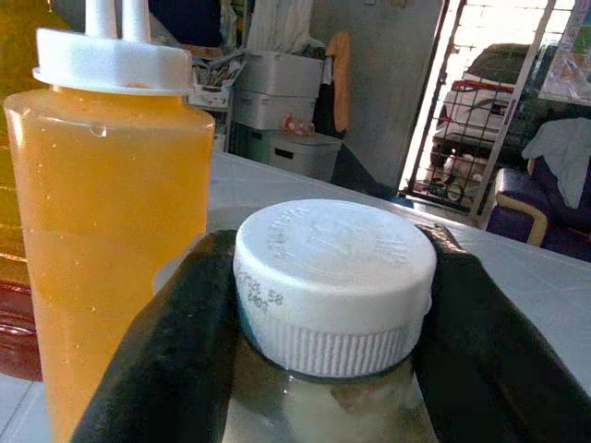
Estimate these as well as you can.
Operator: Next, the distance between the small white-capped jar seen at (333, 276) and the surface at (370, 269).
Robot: 0.7 cm
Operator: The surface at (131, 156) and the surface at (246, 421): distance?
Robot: 7.0 cm
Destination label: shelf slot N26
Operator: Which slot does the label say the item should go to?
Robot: Slot N26.
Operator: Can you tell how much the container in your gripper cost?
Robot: No, I can't tell its price.
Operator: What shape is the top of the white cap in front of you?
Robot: The top of the white cap is round.
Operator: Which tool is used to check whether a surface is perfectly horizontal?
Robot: A spirit level.
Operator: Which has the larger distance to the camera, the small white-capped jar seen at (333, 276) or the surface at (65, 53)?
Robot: the surface at (65, 53)
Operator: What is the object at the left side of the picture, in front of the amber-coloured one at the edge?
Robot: It is a squeeze bottle filled with an orange-yellow liquid.
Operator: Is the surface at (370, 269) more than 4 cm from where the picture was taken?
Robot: yes
